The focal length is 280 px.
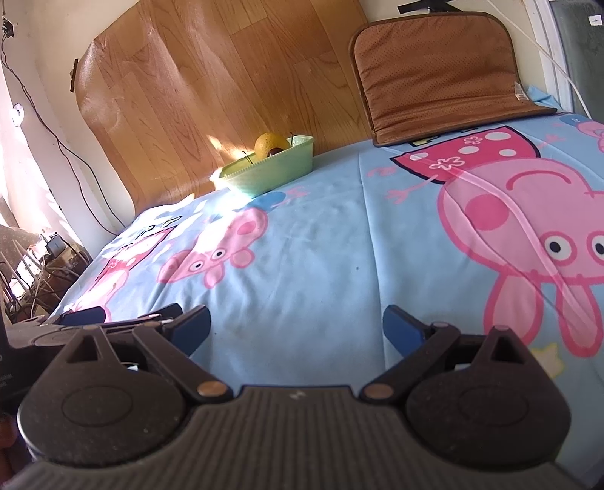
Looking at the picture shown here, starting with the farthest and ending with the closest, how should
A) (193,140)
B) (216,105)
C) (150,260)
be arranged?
(193,140) → (216,105) → (150,260)

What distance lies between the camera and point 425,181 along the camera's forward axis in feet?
0.903

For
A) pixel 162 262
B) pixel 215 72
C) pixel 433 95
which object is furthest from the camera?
pixel 215 72

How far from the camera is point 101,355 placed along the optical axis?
0.060 meters

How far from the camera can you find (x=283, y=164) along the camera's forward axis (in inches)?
17.20

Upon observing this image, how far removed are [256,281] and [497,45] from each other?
663 millimetres

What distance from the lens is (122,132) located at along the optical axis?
0.625 meters

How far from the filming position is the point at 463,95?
0.451 meters

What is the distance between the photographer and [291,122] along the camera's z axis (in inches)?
22.74

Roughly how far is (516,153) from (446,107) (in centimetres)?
28.7

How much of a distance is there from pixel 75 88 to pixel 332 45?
0.733 m

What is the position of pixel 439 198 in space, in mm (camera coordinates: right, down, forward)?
(136, -41, 238)

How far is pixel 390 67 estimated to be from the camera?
45.5 centimetres

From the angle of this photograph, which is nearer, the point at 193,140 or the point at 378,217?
the point at 378,217

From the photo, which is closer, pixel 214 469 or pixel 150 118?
pixel 214 469

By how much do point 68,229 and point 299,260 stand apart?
821 millimetres

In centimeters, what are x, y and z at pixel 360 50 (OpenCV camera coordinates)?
(12.8, -37.5, 44.9)

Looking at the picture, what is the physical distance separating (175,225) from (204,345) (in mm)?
370

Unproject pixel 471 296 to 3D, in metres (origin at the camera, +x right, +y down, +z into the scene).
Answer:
(0.109, 0.034, 0.146)

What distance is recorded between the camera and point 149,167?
688mm

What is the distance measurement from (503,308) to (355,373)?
0.314ft

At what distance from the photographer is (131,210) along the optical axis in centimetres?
77.5

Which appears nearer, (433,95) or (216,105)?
(433,95)
